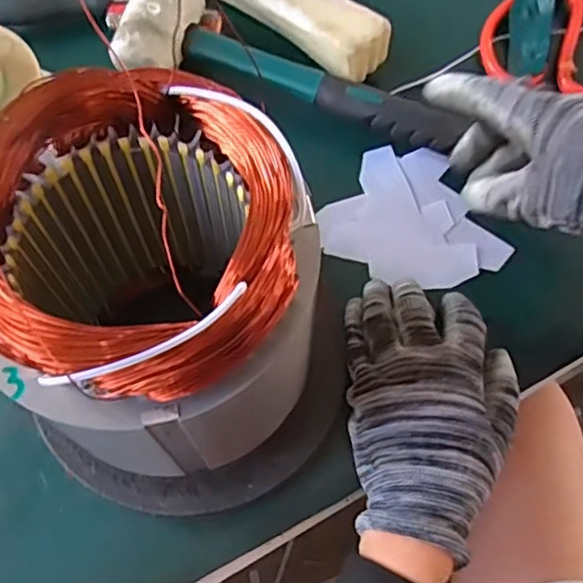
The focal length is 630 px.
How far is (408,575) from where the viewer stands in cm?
31.0

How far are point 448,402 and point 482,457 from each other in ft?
0.118

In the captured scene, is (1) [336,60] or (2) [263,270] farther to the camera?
(1) [336,60]

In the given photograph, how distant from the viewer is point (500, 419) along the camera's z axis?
36.2 cm

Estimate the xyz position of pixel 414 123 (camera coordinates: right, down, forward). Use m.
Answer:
(0.080, -0.105, 0.452)

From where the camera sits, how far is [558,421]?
56.5 cm

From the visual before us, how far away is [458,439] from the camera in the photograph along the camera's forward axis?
13.35 inches

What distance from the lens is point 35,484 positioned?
1.180 ft

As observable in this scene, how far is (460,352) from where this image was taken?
1.169 ft

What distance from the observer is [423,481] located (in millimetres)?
333

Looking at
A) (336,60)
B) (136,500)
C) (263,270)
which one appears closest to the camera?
(263,270)

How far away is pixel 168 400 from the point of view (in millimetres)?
238

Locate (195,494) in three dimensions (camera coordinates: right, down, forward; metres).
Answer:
(-0.056, 0.119, 0.346)

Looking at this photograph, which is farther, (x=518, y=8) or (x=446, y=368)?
(x=518, y=8)

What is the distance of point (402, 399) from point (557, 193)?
0.438ft

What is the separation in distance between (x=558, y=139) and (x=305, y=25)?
202mm

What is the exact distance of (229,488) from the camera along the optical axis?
1.134 feet

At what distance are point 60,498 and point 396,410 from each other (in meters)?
0.206

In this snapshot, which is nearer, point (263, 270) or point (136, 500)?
point (263, 270)

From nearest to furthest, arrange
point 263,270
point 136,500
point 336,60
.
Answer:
point 263,270 → point 136,500 → point 336,60

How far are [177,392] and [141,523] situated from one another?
0.483ft

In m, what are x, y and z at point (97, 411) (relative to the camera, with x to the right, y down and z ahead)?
(-0.077, 0.049, 0.241)

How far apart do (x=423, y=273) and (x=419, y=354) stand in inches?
3.34
